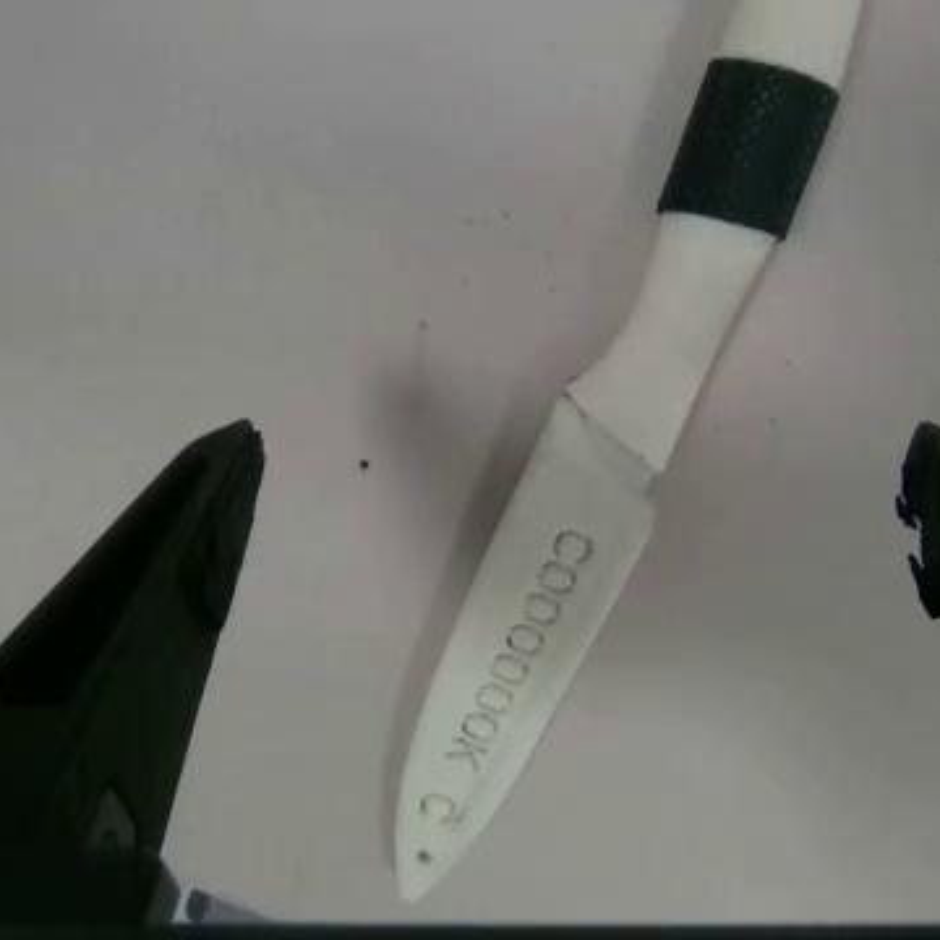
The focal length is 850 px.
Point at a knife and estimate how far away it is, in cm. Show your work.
Position in the image: (573, 533)
Edges: (552, 412), (664, 464)
Size in the image = √((664 - 552)² + (464 - 412)²) = 123 px
Physical size ≈ 2.5 cm
Depth = focal length · physical size / size in the image = 850 · 2.5 / 123 = 17.3 cm
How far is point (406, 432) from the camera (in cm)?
17.4
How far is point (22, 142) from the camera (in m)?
0.160
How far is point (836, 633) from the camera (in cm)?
18.7
